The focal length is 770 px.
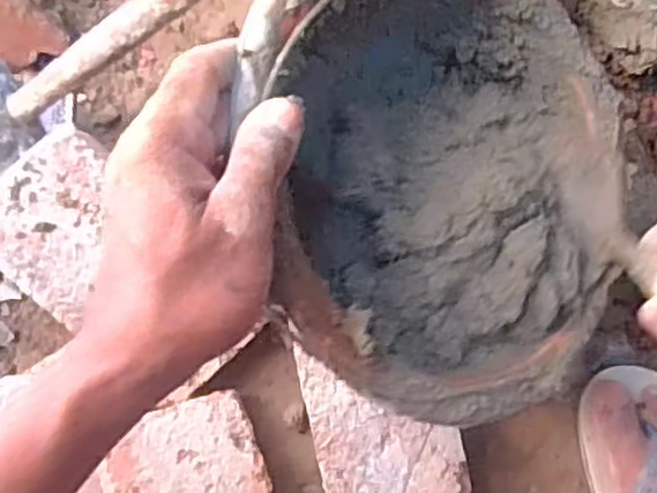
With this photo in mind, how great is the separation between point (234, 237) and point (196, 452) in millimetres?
305

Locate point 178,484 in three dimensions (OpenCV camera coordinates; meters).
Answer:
(-0.100, 0.162, 0.536)

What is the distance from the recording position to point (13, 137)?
1.978 feet

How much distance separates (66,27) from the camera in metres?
0.659

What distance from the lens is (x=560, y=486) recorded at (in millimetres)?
579

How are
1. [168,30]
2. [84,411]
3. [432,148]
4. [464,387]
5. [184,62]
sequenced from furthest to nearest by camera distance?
1. [168,30]
2. [432,148]
3. [464,387]
4. [184,62]
5. [84,411]

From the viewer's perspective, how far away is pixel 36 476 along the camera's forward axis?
0.278 meters

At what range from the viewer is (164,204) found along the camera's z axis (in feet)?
0.929

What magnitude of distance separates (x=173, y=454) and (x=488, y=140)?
0.302 m

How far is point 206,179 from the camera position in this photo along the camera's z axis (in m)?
0.297

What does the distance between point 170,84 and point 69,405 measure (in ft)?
0.402

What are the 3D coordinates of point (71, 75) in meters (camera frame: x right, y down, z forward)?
(-0.176, -0.118, 0.572)

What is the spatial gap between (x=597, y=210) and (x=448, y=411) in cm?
15.9

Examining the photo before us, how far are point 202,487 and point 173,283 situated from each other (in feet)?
0.984

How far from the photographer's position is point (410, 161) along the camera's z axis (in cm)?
43.1

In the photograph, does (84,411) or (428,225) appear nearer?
(84,411)

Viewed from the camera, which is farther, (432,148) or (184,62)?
(432,148)

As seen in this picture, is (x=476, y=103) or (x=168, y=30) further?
(x=168, y=30)

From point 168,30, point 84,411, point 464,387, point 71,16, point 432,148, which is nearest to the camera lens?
point 84,411

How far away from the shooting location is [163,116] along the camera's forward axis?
0.968ft

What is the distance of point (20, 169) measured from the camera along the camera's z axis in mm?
548

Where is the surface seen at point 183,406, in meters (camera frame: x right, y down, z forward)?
(-0.101, 0.113, 0.558)

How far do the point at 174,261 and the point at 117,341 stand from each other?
0.114 ft
